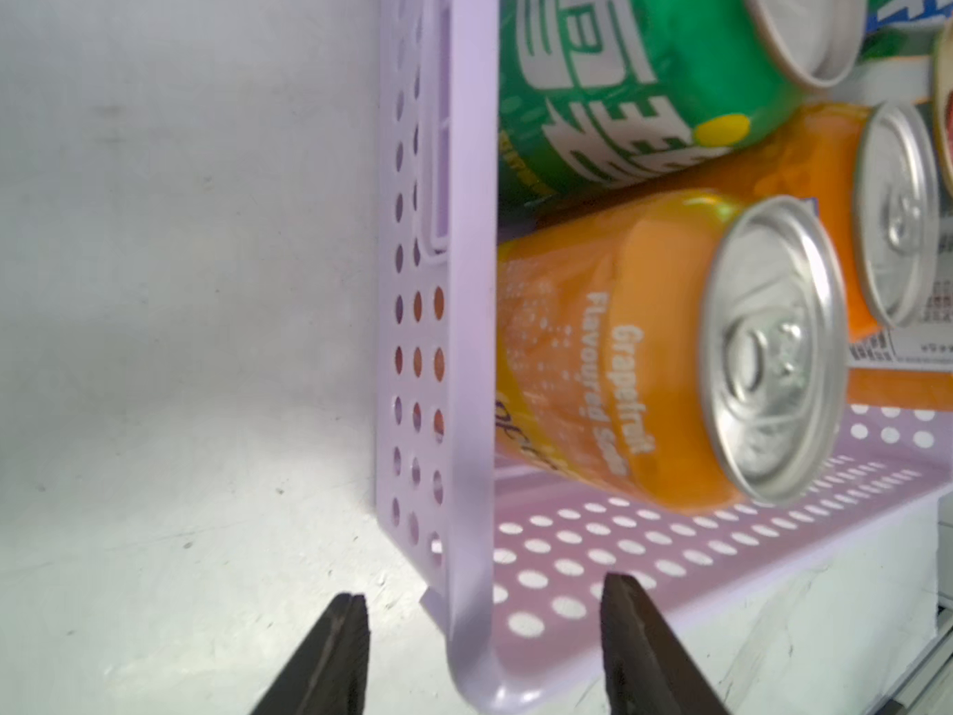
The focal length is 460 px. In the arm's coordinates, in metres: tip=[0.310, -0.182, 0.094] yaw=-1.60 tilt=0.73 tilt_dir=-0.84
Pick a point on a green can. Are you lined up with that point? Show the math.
Green can: at (672, 36)
Spot straight below the gripper: (458, 606)
Offset right in the picture ≈ 0.035 m
Offset up in the picture ≈ 0.108 m
Picture right, in the arm's axes = (cos(yaw), sin(yaw)) = (cos(-1.60), sin(-1.60)) = (-0.029, -1.000)
Picture up, in the arm's axes = (-sin(yaw), cos(yaw)) = (1.000, -0.029)
Move = offset right × picture right + offset up × picture up = 0.035 × (-0.029, -1.000) + 0.108 × (1.000, -0.029) = (0.107, -0.038) m
Target = tip + move = (0.310, -0.182) + (0.107, -0.038) = (0.417, -0.220) m
Distance to move = √(0.107² + (-0.038)²) = 0.114 m
Lined up (within 0.02 m)? 0.114 ≥ 0.02, so no
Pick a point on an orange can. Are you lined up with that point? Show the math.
Orange can: at (672, 304)
Spot straight below the gripper: (458, 606)
Offset right in the picture ≈ 0.026 m
Offset up in the picture ≈ 0.057 m
Picture right, in the arm's axes = (cos(yaw), sin(yaw)) = (cos(-1.60), sin(-1.60)) = (-0.029, -1.000)
Picture up, in the arm's axes = (-sin(yaw), cos(yaw)) = (1.000, -0.029)
Move = offset right × picture right + offset up × picture up = 0.026 × (-0.029, -1.000) + 0.057 × (1.000, -0.029) = (0.056, -0.028) m
Target = tip + move = (0.310, -0.182) + (0.056, -0.028) = (0.366, -0.210) m
Distance to move = √(0.056² + (-0.028)²) = 0.063 m
Lined up (within 0.02 m)? 0.063 ≥ 0.02, so no
